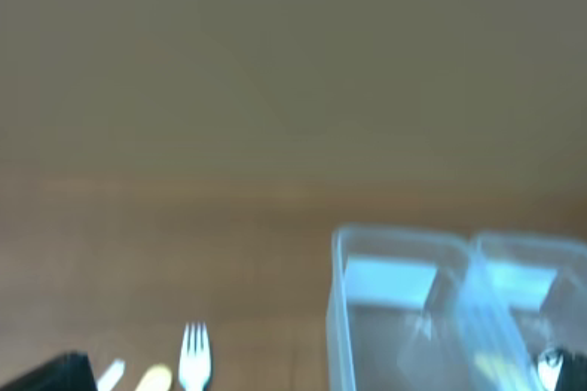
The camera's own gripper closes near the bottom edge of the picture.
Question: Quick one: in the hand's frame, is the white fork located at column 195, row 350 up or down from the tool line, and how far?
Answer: down 0.227 meters

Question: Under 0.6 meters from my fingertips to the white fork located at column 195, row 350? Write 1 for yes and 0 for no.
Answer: 1

